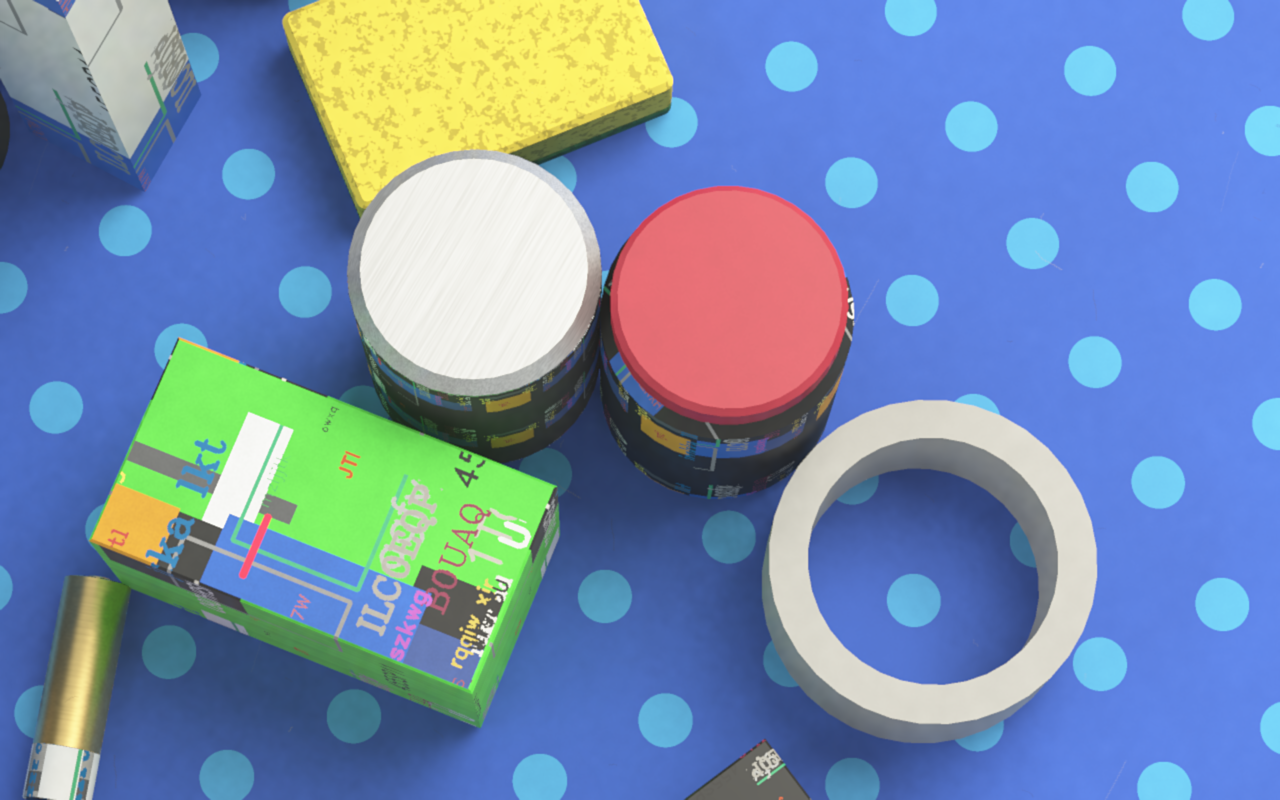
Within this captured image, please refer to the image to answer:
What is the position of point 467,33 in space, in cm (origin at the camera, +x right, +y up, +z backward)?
(-5.5, 11.6, -113.4)

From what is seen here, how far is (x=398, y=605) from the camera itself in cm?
104.0

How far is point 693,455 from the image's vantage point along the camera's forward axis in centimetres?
106.4

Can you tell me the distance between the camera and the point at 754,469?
1.086m

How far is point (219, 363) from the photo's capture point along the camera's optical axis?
105.5 centimetres

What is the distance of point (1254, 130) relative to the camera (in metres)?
1.160

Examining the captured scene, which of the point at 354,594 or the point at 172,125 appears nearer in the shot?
the point at 354,594

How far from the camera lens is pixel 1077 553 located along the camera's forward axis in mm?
1081

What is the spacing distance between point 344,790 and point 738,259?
21.9 centimetres

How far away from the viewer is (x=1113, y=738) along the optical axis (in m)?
1.117

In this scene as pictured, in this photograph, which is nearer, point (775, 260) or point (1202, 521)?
point (775, 260)

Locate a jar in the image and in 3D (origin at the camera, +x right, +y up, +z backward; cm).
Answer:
[723, 341], at (2.4, 1.7, -102.1)

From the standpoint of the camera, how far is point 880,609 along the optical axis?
44.30 inches

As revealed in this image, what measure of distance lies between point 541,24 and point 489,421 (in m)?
0.144

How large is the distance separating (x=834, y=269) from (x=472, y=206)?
4.21 inches

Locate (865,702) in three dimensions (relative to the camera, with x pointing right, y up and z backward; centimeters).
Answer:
(6.8, -9.1, -107.0)

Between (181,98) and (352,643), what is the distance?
0.203m
